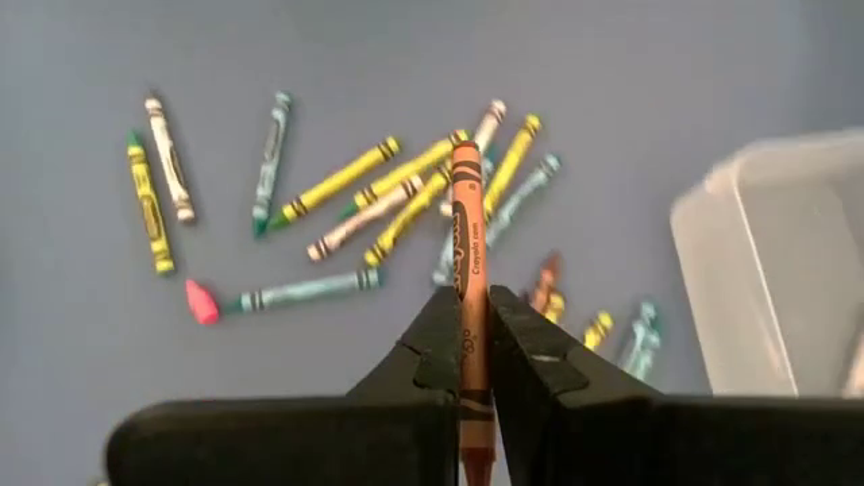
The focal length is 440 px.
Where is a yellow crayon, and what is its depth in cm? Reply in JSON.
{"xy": [523, 139], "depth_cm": 26.4}
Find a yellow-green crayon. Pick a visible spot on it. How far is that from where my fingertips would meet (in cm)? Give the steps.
Where the fingertips would meet: at (474, 315), depth ≈ 10.9 cm
Yellow-green crayon: at (294, 209), depth ≈ 25.3 cm
Forward = object depth − fingertip depth = 25.3 − 10.9 = 14.4 cm
Right of the fingertips ≈ -8.9 cm
Down from the fingertips ≈ -3.6 cm
Distance = √(forward² + right² + down²) = √(14.4² + (-8.9)² + (-3.6)²) = 17.3 cm
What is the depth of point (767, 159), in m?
0.216
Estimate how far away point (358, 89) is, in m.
0.273
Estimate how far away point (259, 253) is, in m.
0.254
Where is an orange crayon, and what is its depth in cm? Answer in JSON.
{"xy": [469, 227], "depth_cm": 11.5}
